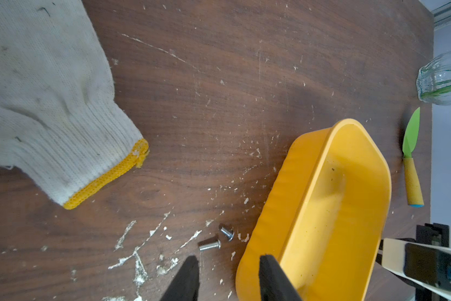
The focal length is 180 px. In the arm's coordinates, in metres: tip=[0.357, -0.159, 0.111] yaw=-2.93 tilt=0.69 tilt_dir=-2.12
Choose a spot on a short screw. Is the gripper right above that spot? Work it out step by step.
Short screw: pixel (216, 244)
Going straight down, the gripper lands at: (177, 217)
Gap right in the image ≈ 0.042 m
Gap up in the image ≈ -0.033 m
Image right, in the arm's axes = (cos(yaw), sin(yaw)) = (cos(-2.93), sin(-2.93)) = (-0.978, -0.210)
Image up, in the arm's axes = (-sin(yaw), cos(yaw)) = (0.210, -0.978)
Move = gap right · image right + gap up · image up = 0.042 · (-0.978, -0.210) + (-0.033) · (0.210, -0.978) = (-0.048, 0.023) m
New position = tip + move = (0.357, -0.159) + (-0.048, 0.023) = (0.309, -0.136) m
Distance to move = √((-0.048)² + 0.023²) = 0.053 m
Lined up (within 0.02 m)? 0.053 ≥ 0.02, so no
